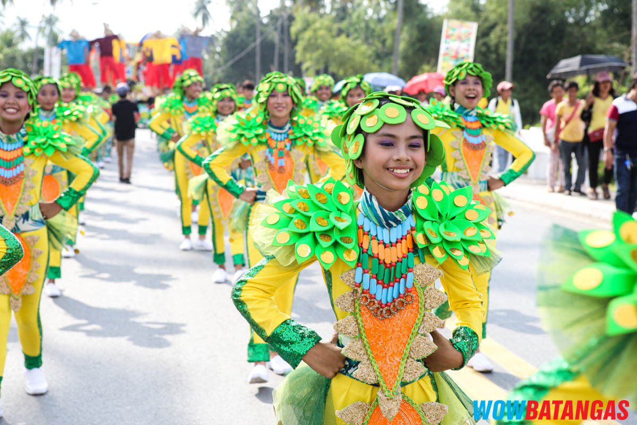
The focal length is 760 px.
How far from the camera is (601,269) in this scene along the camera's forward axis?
156 cm

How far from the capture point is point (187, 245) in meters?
10.8

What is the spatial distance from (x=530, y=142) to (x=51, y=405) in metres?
17.1

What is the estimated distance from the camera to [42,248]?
5.09 meters

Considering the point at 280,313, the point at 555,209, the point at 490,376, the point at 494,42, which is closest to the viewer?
the point at 280,313

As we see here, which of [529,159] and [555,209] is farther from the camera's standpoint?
[555,209]

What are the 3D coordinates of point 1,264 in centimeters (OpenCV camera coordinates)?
(-146, 24, 350)

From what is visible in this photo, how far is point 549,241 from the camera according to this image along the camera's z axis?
5.82 ft

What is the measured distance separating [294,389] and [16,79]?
328 centimetres

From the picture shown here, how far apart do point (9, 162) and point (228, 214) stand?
401cm

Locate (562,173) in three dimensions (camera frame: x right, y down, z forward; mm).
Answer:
(5063, -808, 15766)

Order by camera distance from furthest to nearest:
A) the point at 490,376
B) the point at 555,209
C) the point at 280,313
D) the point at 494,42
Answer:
the point at 494,42 → the point at 555,209 → the point at 490,376 → the point at 280,313

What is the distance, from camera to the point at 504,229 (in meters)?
11.9

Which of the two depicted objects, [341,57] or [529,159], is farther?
[341,57]

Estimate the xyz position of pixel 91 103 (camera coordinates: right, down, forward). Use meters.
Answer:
(-4.80, -2.29, 16.08)

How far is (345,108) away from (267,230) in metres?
6.53

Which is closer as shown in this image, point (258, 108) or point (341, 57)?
point (258, 108)

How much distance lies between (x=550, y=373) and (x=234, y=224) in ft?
15.2

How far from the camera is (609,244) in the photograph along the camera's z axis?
5.19ft

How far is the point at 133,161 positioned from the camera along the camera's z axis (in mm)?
26078

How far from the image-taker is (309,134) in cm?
597

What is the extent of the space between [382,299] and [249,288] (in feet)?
1.60

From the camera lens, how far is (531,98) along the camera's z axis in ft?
134
